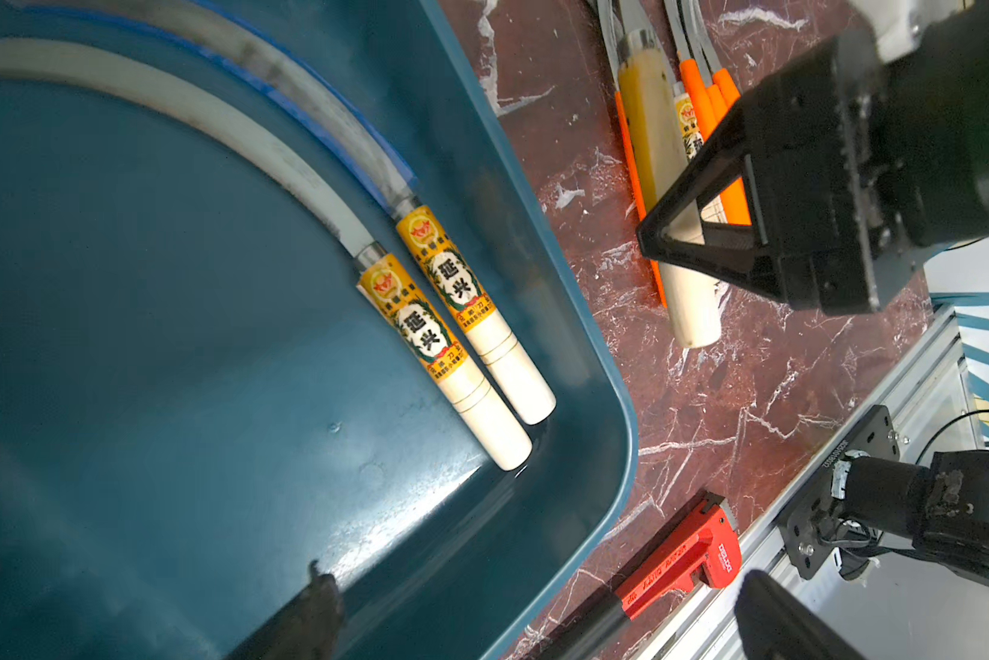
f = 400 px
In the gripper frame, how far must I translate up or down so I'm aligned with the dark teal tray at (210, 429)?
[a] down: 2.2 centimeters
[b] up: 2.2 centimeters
[a] down: 2.2 centimeters
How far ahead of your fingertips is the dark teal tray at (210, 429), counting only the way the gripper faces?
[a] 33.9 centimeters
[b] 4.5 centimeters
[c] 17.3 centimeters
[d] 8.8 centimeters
[d] 8.8 centimeters
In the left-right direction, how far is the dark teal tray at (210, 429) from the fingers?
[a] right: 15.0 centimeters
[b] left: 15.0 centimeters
[b] left: 15.0 centimeters
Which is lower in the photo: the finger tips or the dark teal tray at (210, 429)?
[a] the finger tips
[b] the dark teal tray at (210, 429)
[a] the finger tips
